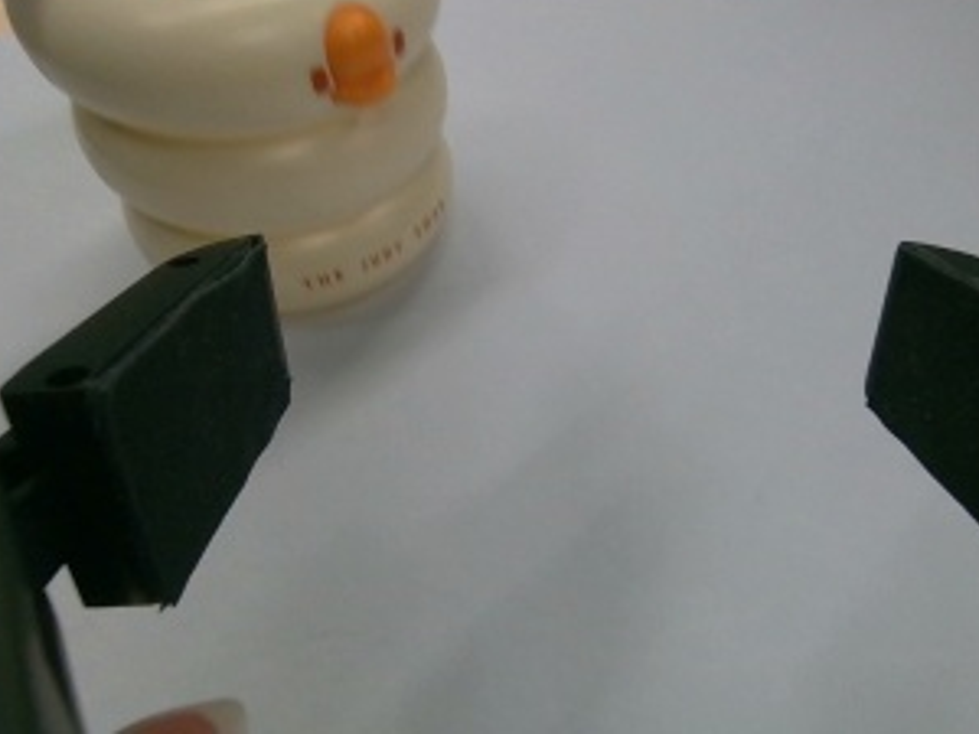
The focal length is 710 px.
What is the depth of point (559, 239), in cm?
25.0
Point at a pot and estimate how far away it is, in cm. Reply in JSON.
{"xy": [239, 132], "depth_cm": 16.0}
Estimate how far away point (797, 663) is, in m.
0.167
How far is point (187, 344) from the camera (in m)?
0.075
